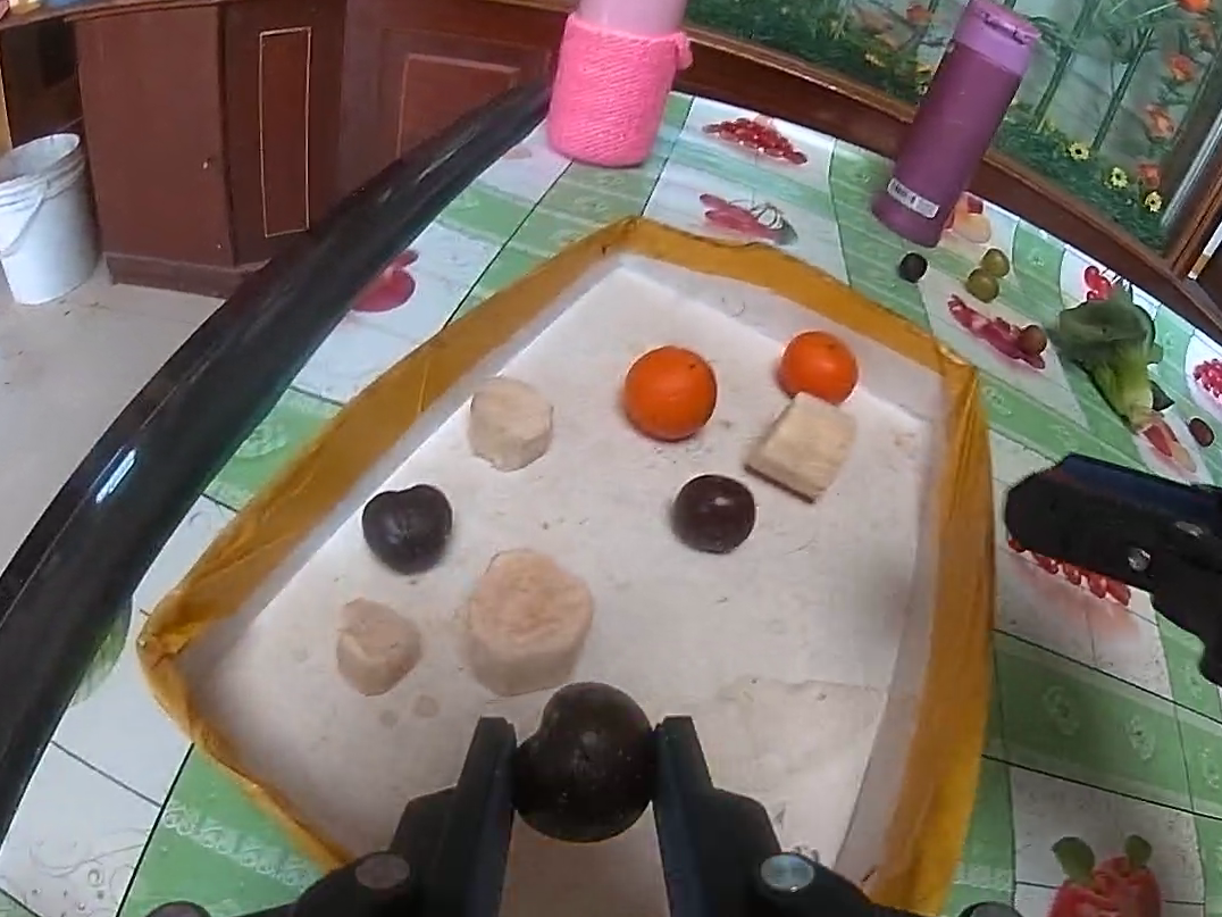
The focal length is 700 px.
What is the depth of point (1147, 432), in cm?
40.9
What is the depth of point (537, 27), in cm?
98.5
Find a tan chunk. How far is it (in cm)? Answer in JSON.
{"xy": [530, 608], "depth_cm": 17.2}
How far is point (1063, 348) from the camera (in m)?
0.427
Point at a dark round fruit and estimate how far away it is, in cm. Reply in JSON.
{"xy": [587, 761], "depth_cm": 10.8}
